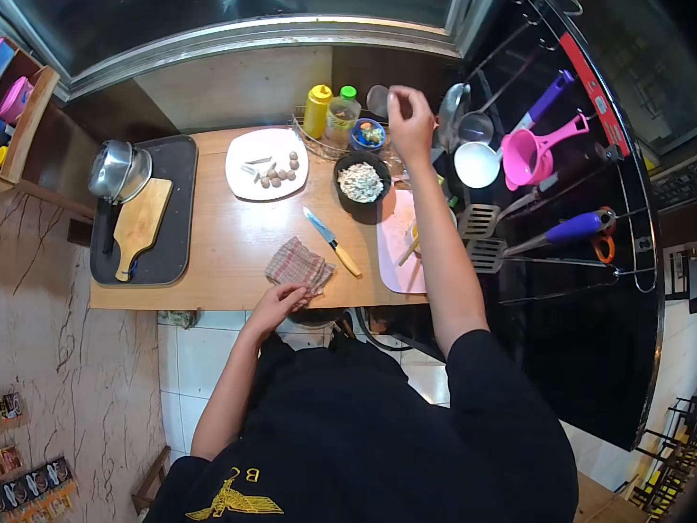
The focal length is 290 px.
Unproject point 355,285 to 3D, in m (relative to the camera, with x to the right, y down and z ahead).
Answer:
(0.017, 0.059, 0.733)

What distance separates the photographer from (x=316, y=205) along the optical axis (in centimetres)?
75.6

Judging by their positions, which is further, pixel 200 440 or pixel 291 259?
pixel 291 259

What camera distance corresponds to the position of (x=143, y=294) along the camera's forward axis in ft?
2.066

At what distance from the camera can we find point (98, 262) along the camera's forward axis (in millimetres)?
614

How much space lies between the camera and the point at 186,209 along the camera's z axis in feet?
2.235

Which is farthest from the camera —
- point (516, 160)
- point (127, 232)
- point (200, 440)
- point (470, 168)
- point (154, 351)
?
point (154, 351)

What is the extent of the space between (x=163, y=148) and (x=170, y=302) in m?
0.470

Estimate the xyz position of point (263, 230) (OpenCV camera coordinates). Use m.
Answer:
(-0.216, -0.081, 0.721)

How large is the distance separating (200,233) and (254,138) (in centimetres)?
31.1

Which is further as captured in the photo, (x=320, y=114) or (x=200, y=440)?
(x=320, y=114)

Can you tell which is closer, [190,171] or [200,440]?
[200,440]

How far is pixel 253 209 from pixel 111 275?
0.460 meters

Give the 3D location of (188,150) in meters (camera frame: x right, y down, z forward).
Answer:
(-0.452, -0.333, 0.709)

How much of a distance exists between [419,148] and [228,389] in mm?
457

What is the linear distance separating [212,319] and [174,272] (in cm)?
76.0

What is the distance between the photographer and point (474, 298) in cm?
36.8

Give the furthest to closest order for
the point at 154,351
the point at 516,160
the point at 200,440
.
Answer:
the point at 154,351 → the point at 516,160 → the point at 200,440

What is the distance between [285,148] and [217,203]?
0.241m

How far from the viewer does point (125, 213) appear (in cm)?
62.6

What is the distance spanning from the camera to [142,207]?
63.8 centimetres

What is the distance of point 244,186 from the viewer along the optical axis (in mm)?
720

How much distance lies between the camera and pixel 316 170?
2.550 ft
